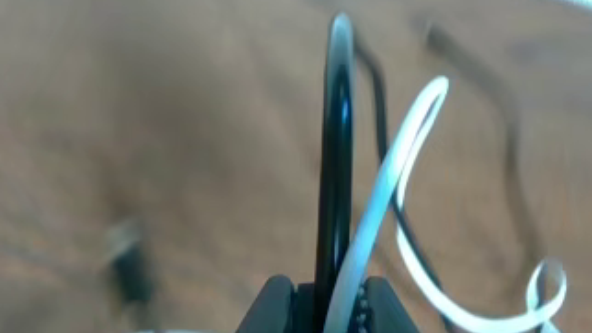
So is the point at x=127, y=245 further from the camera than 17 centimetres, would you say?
Yes.
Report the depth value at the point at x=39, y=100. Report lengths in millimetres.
Around 364 millimetres.
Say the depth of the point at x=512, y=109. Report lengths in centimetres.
That's 50 centimetres.
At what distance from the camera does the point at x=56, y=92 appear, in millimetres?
370 millimetres from the camera.
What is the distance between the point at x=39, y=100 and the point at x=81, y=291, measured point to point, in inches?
Somewhere around 5 inches.
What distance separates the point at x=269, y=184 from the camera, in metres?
About 0.40 metres.
